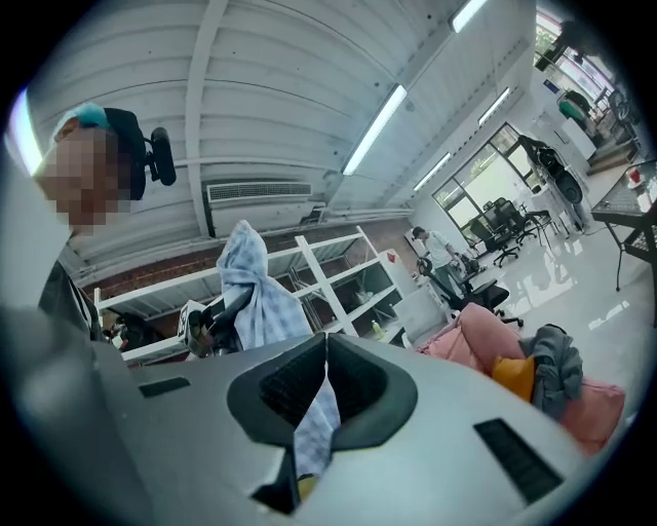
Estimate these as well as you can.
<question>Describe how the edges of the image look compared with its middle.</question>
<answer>The edges are dark and curved, with a strong fisheye distortion, while the middle is brighter.</answer>
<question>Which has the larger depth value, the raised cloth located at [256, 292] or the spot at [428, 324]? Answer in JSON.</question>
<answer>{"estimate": "spot at [428, 324]"}</answer>
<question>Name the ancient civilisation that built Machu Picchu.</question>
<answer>Machu Picchu was built by the Inca civilisation.</answer>
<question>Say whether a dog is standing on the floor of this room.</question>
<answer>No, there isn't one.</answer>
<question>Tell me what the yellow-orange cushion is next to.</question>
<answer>Pink cushions and a grey cloth</answer>
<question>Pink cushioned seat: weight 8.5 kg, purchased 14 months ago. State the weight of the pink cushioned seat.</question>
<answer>The pink cushioned seat weighs 8.5 kg.</answer>
